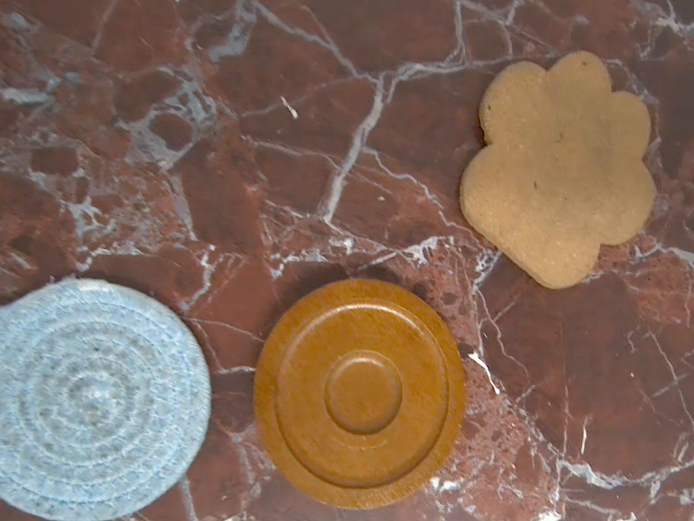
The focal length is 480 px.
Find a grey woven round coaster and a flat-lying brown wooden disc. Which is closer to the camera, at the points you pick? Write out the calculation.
Grey woven round coaster: pixel (82, 385), depth ~ 22.1 cm
Flat-lying brown wooden disc: pixel (360, 377), depth ~ 24.8 cm
Comparison: 22.1 < 24.8
Closer: grey woven round coaster
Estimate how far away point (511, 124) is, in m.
0.267
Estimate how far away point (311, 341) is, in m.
0.240
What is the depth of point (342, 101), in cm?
25.5
